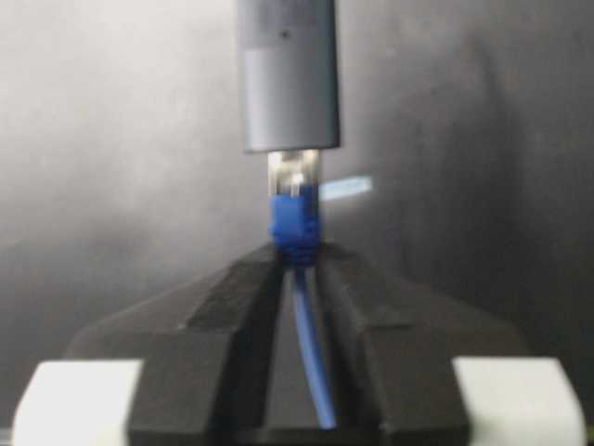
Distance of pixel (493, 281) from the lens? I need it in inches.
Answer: 7.9 in.
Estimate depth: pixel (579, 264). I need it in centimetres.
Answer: Approximately 19.6 cm.
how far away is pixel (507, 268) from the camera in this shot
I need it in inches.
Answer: Roughly 7.9 in.
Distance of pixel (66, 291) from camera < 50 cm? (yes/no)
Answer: yes
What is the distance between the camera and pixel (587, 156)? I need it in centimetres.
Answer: It's 20.5 cm away.
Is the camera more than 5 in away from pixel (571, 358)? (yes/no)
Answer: yes
